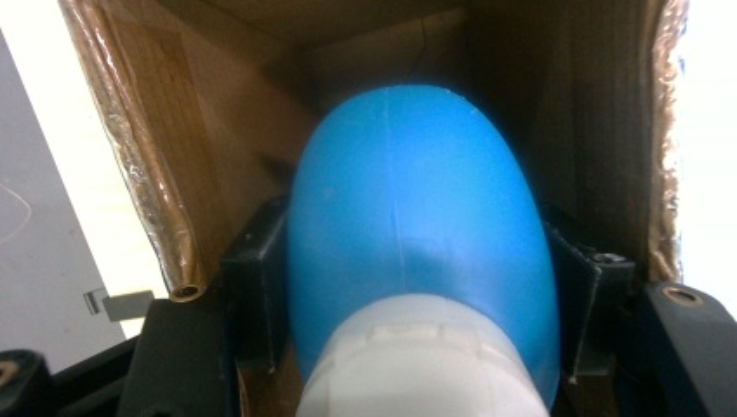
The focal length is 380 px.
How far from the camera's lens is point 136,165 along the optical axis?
74 millimetres

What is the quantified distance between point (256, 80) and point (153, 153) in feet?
0.217

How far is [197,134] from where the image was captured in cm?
9.4

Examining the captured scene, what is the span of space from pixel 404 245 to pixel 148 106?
5.9 cm

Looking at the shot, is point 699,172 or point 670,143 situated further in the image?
point 699,172

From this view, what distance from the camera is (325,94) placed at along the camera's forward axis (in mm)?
224

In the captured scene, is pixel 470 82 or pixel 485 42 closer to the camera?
pixel 485 42

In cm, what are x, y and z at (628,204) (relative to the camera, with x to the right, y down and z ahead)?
(5.2, -0.1, 7.5)

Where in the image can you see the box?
(564, 105)

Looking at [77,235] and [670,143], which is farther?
[77,235]

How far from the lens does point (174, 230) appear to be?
8.0cm

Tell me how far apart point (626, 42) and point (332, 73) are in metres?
0.171

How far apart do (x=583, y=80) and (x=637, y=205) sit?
0.114 feet

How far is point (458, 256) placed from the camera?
7.1 centimetres

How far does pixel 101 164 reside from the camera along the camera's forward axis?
0.871 feet

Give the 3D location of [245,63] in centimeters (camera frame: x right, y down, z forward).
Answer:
(-4.4, -5.2, 13.4)

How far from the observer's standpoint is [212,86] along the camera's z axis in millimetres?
107

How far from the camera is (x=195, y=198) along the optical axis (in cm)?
8.9
